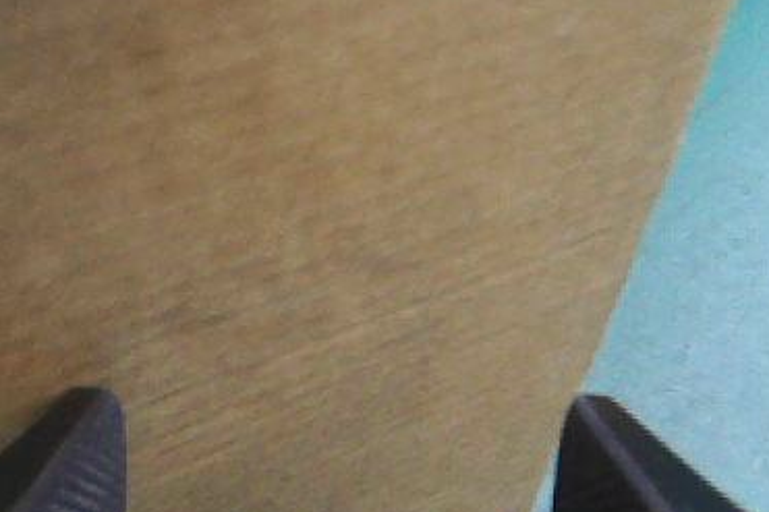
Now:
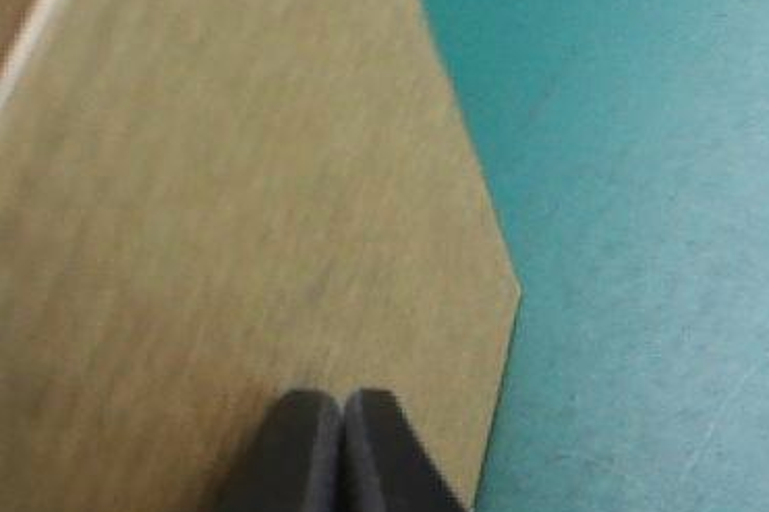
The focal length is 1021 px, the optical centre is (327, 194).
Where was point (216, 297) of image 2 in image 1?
moved
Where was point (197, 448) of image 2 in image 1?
moved
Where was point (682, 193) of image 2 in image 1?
out of view
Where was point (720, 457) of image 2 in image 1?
out of view
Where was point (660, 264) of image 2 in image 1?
out of view
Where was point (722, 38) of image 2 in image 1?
out of view
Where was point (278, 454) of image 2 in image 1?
on the gripper
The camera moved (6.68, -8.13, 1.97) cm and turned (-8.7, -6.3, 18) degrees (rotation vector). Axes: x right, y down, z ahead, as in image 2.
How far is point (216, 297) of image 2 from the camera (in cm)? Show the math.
In image 1: it moved, so can't triangulate
Depth by eye ~ 10.1 cm
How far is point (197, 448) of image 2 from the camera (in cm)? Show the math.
In image 1: it moved, so can't triangulate
Depth by eye ~ 10.4 cm
